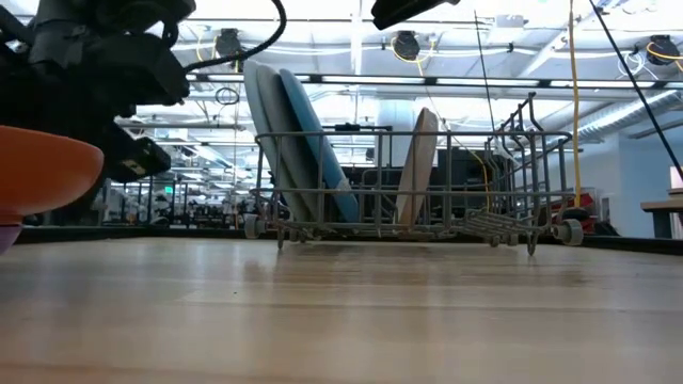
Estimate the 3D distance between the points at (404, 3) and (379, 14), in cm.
2.1
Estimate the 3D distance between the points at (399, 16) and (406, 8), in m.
0.009
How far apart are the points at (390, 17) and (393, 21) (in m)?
0.006
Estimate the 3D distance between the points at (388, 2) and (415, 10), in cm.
4.7
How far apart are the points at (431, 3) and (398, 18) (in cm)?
3.1
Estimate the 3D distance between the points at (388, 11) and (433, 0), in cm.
5.9
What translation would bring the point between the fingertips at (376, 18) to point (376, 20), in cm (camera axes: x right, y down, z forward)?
0.1, -0.5, 1.5
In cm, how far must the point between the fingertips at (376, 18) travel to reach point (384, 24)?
1.7
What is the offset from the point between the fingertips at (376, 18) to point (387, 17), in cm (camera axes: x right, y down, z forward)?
1.2, -0.7, 1.2
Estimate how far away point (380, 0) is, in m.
0.278
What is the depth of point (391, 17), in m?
0.314
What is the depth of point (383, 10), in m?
0.280
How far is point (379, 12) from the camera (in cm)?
28.2
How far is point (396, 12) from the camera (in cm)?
31.3
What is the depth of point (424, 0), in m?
0.310
